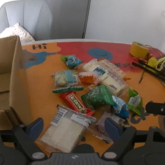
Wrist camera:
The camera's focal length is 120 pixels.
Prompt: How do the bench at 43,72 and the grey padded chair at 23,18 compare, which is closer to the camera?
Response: the bench

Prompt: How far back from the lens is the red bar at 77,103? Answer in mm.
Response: 220 millimetres

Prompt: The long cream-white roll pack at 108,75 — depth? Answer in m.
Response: 0.285 metres

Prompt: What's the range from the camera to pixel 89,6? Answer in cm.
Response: 168.0 centimetres

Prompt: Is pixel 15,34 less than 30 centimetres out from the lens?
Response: nope

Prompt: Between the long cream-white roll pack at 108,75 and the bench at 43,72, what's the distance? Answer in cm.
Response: 16.5 centimetres

